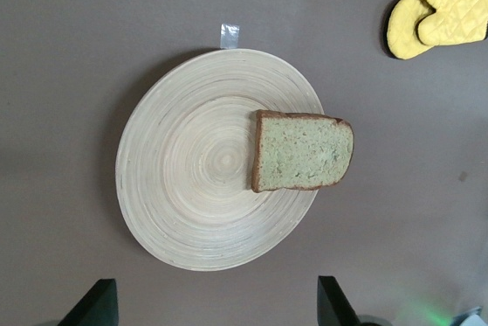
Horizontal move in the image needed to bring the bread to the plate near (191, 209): left.
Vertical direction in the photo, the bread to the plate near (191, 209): down.
